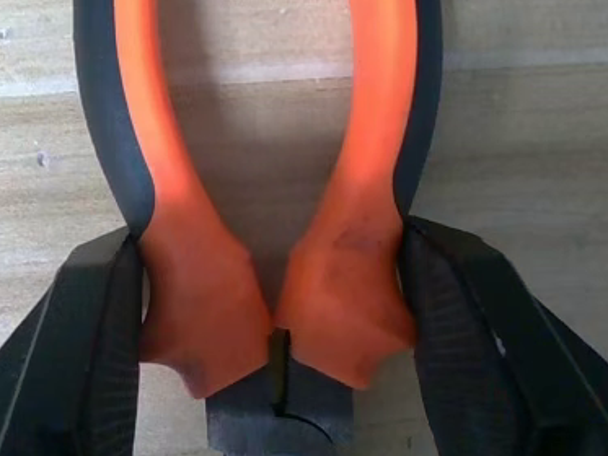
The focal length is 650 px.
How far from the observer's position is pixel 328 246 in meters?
0.094

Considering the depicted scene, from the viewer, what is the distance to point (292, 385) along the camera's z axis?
0.309ft

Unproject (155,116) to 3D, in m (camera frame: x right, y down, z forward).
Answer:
(-0.022, -0.016, 0.091)

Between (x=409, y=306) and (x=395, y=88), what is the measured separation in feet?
0.106

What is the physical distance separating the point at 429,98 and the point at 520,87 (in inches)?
1.16

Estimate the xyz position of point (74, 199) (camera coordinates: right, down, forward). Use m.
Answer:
(-0.040, -0.005, 0.108)

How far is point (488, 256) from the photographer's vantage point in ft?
0.273

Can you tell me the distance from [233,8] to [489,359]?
0.074 m

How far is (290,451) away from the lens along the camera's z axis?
0.095m

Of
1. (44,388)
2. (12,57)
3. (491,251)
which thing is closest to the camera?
(44,388)

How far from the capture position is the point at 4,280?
107 mm

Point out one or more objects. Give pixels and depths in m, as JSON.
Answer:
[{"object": "long-nose pliers", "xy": [370, 108], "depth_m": 0.098}]

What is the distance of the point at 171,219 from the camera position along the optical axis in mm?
89

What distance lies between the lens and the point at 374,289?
0.094m

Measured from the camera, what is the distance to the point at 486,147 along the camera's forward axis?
118 millimetres

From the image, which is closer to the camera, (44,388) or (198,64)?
(44,388)

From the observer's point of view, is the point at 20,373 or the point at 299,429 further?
the point at 299,429
